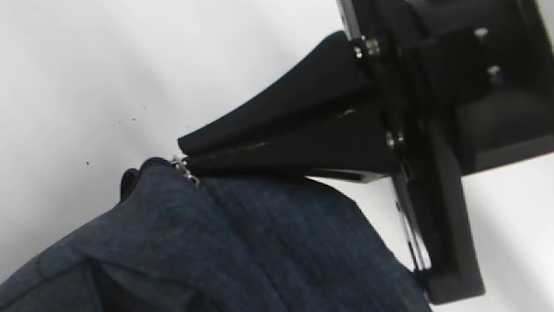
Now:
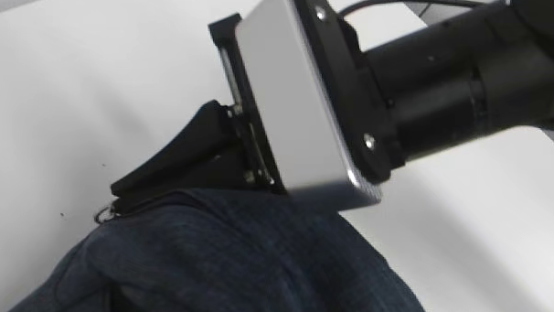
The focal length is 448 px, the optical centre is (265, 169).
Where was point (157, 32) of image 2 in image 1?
out of view
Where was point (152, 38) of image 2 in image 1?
out of view
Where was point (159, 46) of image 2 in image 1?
[191, 1]
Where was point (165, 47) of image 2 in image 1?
[197, 3]
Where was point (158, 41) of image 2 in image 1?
out of view
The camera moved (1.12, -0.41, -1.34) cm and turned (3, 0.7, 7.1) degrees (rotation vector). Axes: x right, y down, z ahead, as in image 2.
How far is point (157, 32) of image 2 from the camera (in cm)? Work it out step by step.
In image 1: out of view, so can't triangulate
Depth ≈ 44.0 cm
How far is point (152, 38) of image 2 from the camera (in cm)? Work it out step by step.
In image 1: out of view, so can't triangulate
Depth ≈ 43.6 cm
